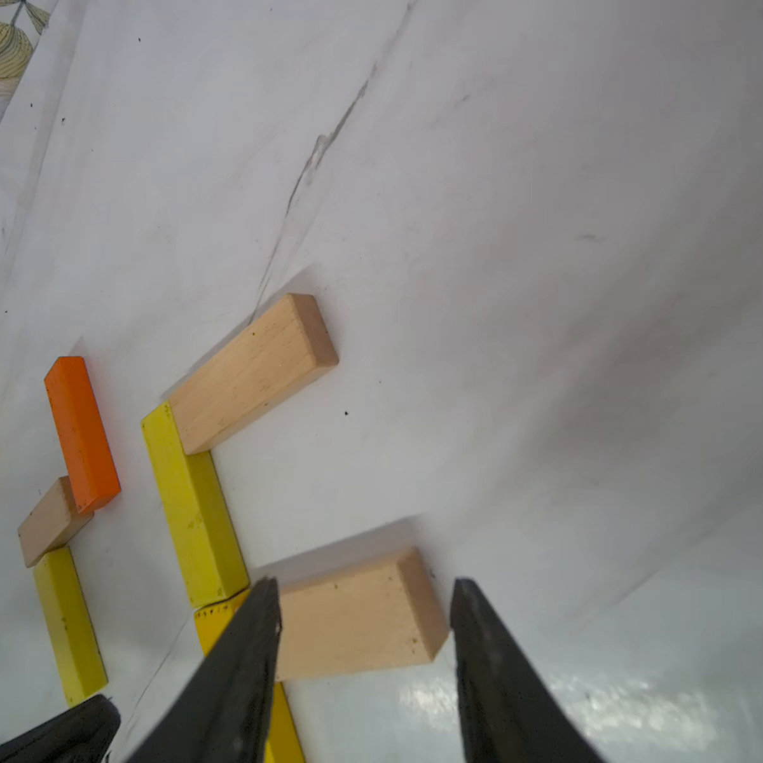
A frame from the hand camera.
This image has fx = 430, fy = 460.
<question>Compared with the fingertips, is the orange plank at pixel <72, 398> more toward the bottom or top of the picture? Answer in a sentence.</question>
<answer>The orange plank at pixel <72, 398> is nearer the top of the picture than the fingertips.</answer>
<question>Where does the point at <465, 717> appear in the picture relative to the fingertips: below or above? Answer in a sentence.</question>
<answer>In the picture, the point at <465, 717> is below the fingertips.</answer>
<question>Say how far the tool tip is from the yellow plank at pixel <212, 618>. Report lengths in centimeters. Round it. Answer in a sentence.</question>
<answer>Distance from the claw tips to the yellow plank at pixel <212, 618> is estimated at 12 cm.</answer>
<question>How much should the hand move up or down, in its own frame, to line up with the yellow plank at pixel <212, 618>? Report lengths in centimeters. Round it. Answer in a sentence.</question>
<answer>For the arm to point straight at the yellow plank at pixel <212, 618>, its up/down shift in the end effector's frame is 9 cm down.</answer>
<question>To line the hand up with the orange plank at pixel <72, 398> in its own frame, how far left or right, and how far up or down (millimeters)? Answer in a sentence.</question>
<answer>To center the orange plank at pixel <72, 398> on the tool axis, the gripper moves 178 mm left and 44 mm down.</answer>
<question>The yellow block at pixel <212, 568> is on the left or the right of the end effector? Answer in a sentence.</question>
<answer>Horizontally, the yellow block at pixel <212, 568> is offset from the gripper to the left.</answer>
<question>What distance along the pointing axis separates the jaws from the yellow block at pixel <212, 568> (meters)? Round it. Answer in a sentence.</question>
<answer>Depth-wise, along the approach, the yellow block at pixel <212, 568> lies in front of the fingers by 0.07 m.</answer>
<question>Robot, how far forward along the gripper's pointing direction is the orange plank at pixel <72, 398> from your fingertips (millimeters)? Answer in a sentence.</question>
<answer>The forward distance from the fingertips along the tool axis to the orange plank at pixel <72, 398> is 160 mm.</answer>
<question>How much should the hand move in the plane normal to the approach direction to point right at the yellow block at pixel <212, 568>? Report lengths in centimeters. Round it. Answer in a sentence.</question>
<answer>To center the yellow block at pixel <212, 568> on the tool axis, the gripper moves 7 cm left and 7 cm down.</answer>
